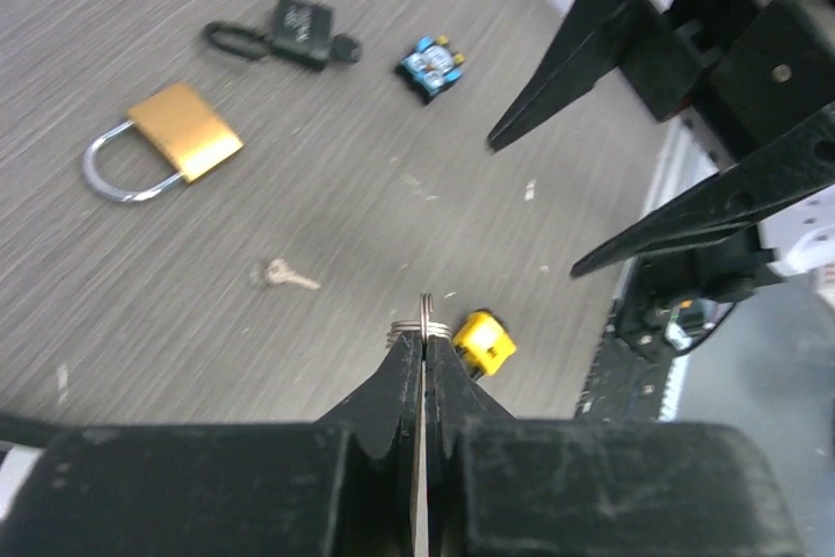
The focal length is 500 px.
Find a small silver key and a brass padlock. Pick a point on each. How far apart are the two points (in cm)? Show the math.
Small silver key: pixel (280, 275), depth ~ 39.2 cm
Brass padlock: pixel (174, 118), depth ~ 36.8 cm
Gap in the image plane ~ 13.6 cm
Depth gap = 39.2 - 36.8 = 2.4 cm
Total distance = sqrt(gap in the image plane**2 + depth gap**2) = sqrt(13.6**2 + 2.4**2) = 13.8 cm
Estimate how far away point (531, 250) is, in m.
0.530
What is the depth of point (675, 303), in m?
0.572
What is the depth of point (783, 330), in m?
0.728
